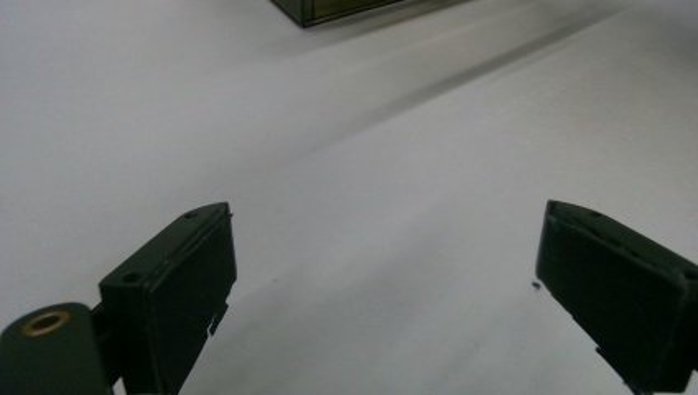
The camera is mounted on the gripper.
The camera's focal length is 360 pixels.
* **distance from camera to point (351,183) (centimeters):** 15.9
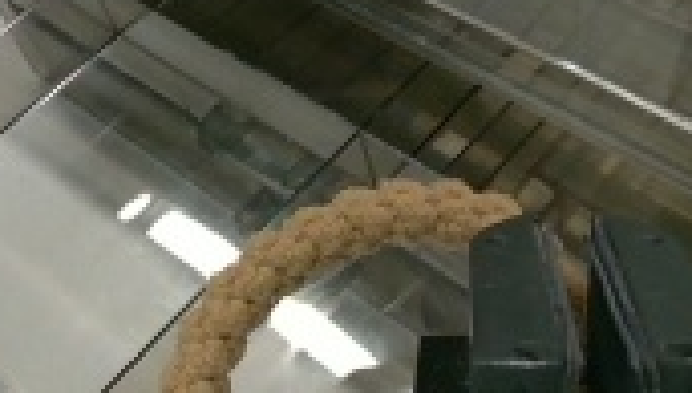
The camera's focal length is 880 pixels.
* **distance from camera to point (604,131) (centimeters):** 11.7
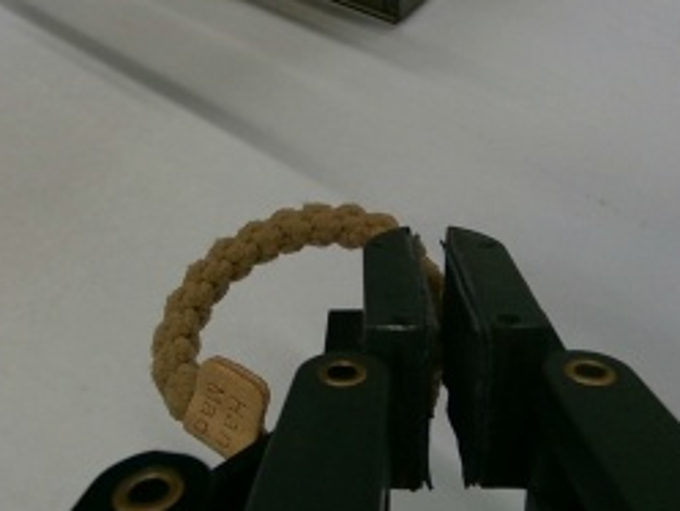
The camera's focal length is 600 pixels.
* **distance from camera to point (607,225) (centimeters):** 19.4
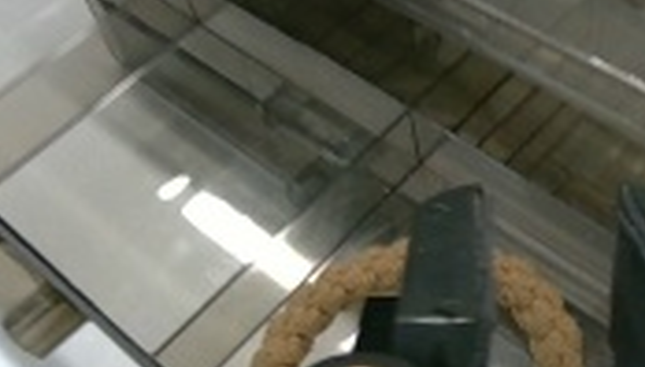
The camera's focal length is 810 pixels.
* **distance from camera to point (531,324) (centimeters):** 11.8
